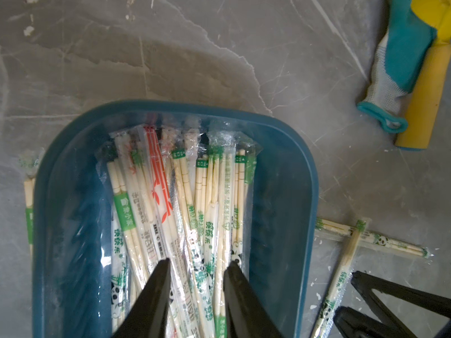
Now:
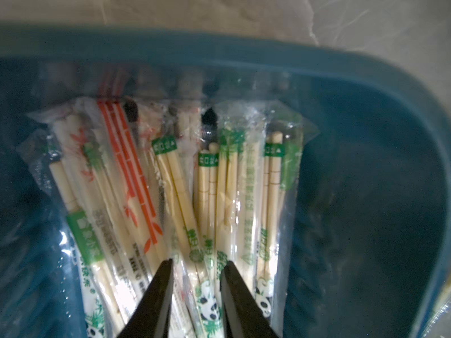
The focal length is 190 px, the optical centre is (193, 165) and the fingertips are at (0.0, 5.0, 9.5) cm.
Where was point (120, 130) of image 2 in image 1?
[154, 143]
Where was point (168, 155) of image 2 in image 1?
[180, 159]
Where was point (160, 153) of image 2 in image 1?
[176, 158]
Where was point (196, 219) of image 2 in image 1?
[194, 200]
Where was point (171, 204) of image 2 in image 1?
[179, 190]
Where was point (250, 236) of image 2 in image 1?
[228, 211]
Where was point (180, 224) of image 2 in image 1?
[184, 203]
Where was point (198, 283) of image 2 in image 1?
[193, 243]
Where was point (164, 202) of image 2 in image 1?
[175, 188]
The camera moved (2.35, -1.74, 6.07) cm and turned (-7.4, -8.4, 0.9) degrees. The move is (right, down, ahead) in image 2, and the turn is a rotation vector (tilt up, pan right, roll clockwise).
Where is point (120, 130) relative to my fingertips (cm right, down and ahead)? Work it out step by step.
Match in image 1: (154, 143)
Lens distortion: small
With the camera's turn undone = (154, 143) rotated by (7.4, 8.4, -0.9) degrees = (181, 119)
Shift in x = 181 - 120 = 61 px
Pixels from centre = 181 - 193 = -12 px
Depth = (focal length * move right - pixels from centre * move ahead) / shift = (190 * 2.35 - (-12) * 6.07) / 61 = (446.5 - (-72.84)) / 61 = 519.34 / 61 = 8.5 cm
Right of the camera = (x - centre x) * depth / focal length = (120 - 193) * 8.5 / 190 = -3.3 cm
Down from the camera = (y - centre y) * depth / focal length = (130 - 165) * 8.5 / 190 = -1.6 cm
Offset = (right, down, depth) - fingertips = (-3.3, -1.6, 8.5) - (0.0, 5.0, 9.5) = (-3.3, -6.6, -1.0) cm
Is that point where the fingertips would close? no
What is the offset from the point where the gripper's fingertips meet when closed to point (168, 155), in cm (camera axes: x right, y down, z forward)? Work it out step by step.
Match in image 1: (180, 159)
Lens distortion: small
With the camera's turn undone = (180, 159) rotated by (7.4, 8.4, -0.9) degrees = (208, 134)
Shift in x = 208 - 168 = 40 px
Pixels from centre = 208 - 193 = 15 px
Depth = (focal length * move right - pixels from centre * move ahead) / shift = (190 * 2.35 - 15 * 6.07) / 40 = (446.5 - 91.05) / 40 = 355.45 / 40 = 8.9 cm
Right of the camera = (x - centre x) * depth / focal length = (168 - 193) * 8.9 / 190 = -1.2 cm
Down from the camera = (y - centre y) * depth / focal length = (155 - 165) * 8.9 / 190 = -0.5 cm
Offset = (right, down, depth) - fingertips = (-1.2, -0.5, 8.9) - (0.0, 5.0, 9.5) = (-1.2, -5.5, -0.6) cm
Is that point where the fingertips would close? no
